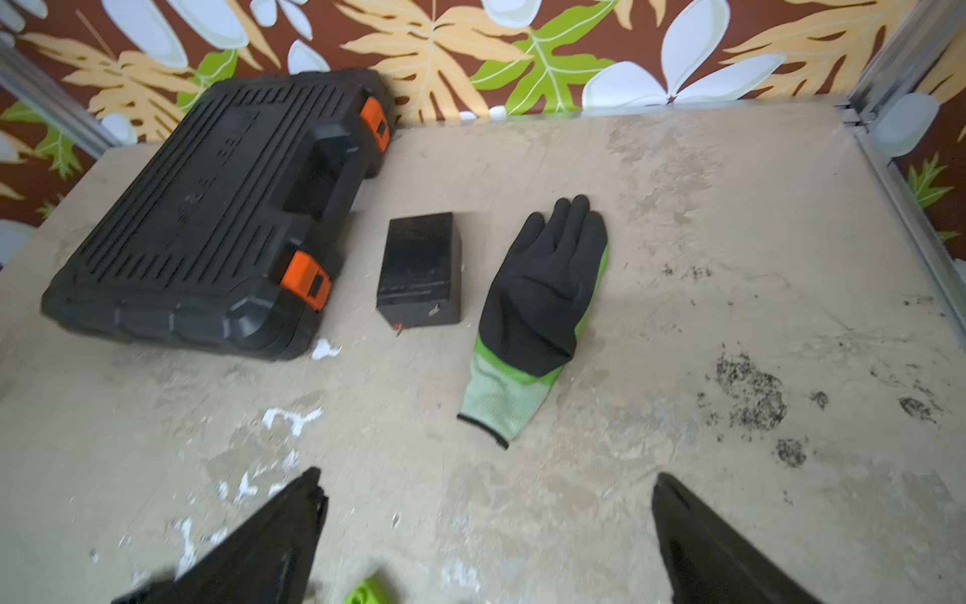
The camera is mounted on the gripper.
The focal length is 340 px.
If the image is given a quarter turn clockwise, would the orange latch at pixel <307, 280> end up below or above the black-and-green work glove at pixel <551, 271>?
above
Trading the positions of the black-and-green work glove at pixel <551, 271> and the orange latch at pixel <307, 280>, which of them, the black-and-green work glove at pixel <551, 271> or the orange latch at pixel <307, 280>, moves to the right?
the orange latch
